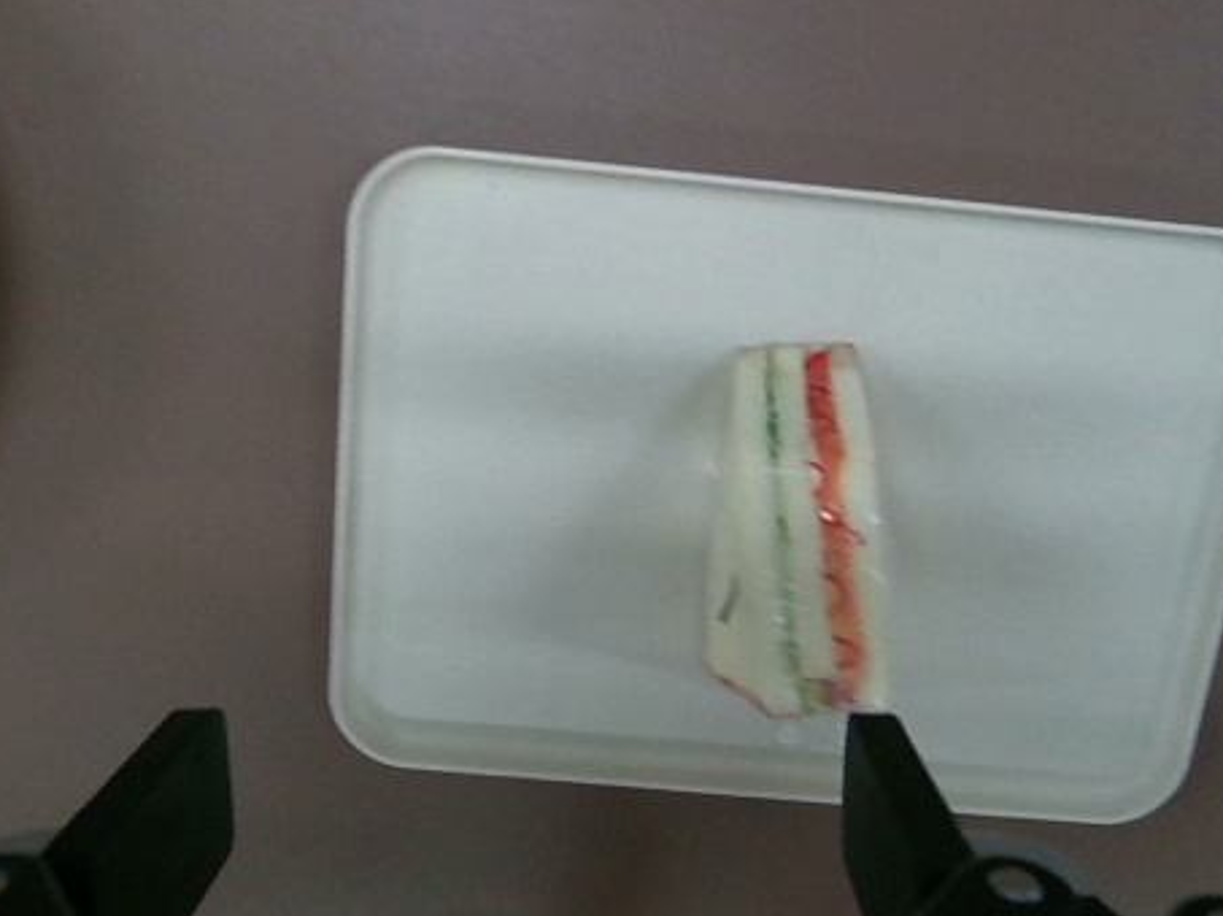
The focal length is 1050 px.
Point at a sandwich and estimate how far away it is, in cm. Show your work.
Position in the image: (800, 530)
Opposite edges: (790, 344), (798, 714)
Size in pixels = sqrt((798 - 790)^2 + (714 - 344)^2) = 370 px
Physical size: about 14.6 cm
Depth = focal length * physical size / size in pixels = 1050 * 14.6 / 370 = 41.4 cm
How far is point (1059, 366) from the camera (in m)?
0.429
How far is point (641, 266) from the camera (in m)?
0.419
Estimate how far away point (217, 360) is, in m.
0.428
